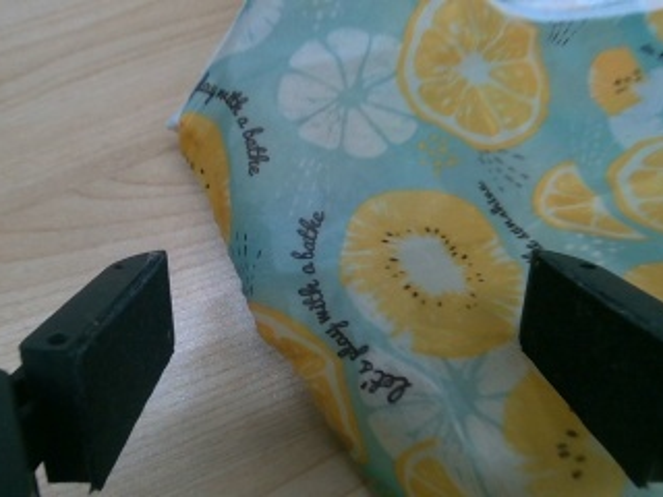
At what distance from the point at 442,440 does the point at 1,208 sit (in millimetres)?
143

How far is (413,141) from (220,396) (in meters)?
0.089

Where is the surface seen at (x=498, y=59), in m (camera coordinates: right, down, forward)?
(0.049, -0.056, 0.137)

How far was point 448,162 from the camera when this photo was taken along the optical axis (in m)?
0.124

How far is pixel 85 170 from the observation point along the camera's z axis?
0.458ft

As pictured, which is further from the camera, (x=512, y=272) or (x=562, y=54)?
(x=562, y=54)

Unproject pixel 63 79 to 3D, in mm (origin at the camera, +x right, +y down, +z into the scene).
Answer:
(-92, -58, 147)

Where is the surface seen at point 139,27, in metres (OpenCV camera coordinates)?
(-0.068, -0.078, 0.154)

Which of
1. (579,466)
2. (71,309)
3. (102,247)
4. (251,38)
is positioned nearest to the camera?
(71,309)

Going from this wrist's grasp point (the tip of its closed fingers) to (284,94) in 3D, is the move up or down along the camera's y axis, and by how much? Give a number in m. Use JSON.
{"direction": "up", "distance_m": 0.045}

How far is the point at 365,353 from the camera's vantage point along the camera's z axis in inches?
3.68

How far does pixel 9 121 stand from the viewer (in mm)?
141

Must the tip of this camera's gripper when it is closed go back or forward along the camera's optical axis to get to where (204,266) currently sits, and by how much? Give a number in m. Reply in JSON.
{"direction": "forward", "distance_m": 0.022}

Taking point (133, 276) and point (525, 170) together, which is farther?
point (525, 170)

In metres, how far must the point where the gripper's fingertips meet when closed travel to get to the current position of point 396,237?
0.018

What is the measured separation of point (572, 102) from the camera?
5.51 inches

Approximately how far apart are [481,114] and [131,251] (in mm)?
112

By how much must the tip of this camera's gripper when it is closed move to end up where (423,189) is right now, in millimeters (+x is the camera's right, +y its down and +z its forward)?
(22, -23, 4)

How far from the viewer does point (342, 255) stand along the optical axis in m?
0.101

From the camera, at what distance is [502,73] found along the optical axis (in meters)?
0.136

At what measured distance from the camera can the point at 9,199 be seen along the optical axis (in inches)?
5.32

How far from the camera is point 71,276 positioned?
5.17 inches

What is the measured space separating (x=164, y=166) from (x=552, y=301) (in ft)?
0.380

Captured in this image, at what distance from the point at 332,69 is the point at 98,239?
0.284 ft

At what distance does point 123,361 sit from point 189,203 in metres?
0.075

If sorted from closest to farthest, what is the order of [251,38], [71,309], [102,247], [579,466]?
[71,309], [579,466], [251,38], [102,247]

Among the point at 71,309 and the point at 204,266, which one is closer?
the point at 71,309
